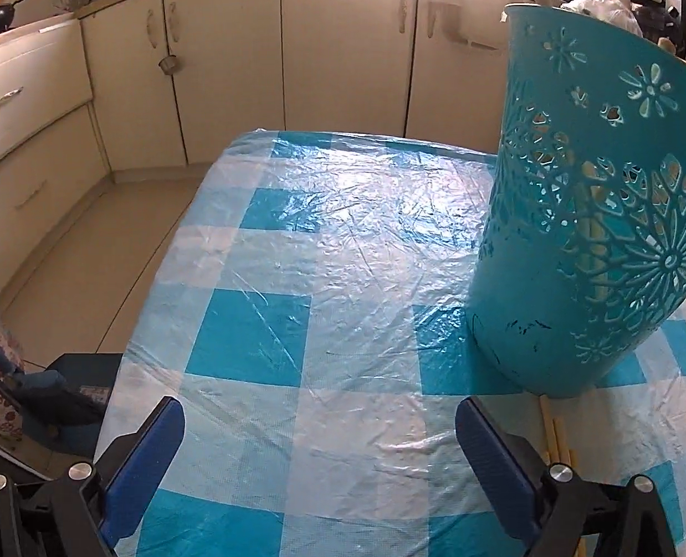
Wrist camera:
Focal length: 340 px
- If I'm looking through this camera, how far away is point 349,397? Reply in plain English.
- Approximately 5.6 in.
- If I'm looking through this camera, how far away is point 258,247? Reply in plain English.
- Approximately 8.2 in.
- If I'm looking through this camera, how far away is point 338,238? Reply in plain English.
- Approximately 8.7 in.
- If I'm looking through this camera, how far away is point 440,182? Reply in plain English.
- Approximately 11.4 in.
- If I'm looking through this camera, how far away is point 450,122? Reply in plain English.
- Approximately 36.4 in.
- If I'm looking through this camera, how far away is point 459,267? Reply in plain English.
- Approximately 8.3 in.
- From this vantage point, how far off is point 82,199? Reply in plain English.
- About 37.8 in from the camera.
